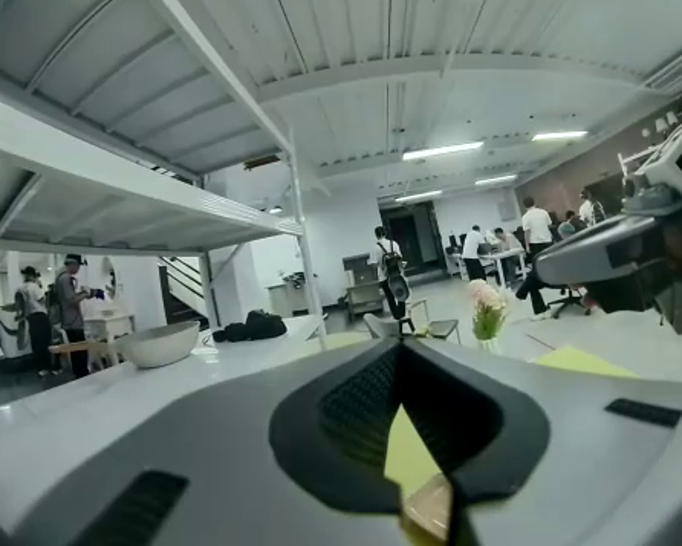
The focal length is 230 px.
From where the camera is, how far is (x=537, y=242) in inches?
120.26

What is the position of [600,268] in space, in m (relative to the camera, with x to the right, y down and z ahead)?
(0.178, 0.006, 0.101)

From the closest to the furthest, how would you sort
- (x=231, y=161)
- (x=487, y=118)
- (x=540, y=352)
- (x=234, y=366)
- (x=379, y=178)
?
1. (x=234, y=366)
2. (x=231, y=161)
3. (x=540, y=352)
4. (x=487, y=118)
5. (x=379, y=178)

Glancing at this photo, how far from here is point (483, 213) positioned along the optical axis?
4.375m

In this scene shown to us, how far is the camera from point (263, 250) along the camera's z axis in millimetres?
4957

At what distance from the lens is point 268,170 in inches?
172.88

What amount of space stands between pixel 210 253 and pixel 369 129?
2.486m

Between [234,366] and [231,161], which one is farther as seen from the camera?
[231,161]

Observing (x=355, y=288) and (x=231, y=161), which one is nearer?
(x=231, y=161)

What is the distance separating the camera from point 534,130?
2690 mm

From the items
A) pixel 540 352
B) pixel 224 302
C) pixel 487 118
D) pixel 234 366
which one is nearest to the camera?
pixel 234 366

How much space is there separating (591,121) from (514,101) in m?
2.412

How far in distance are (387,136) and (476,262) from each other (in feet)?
9.978

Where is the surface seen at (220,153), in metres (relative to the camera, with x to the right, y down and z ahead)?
(-0.615, -0.554, 1.016)

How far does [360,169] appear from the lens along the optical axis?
11.516 feet

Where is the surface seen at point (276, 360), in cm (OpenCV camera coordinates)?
(-19.0, 25.2, 67.4)

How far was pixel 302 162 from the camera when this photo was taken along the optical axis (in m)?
3.095

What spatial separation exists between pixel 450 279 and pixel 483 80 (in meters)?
3.985

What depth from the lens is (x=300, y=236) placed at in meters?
1.105

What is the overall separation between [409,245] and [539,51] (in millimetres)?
4114

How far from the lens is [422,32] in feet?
3.718

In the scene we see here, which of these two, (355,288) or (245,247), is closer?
(245,247)

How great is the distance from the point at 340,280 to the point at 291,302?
3.522 feet
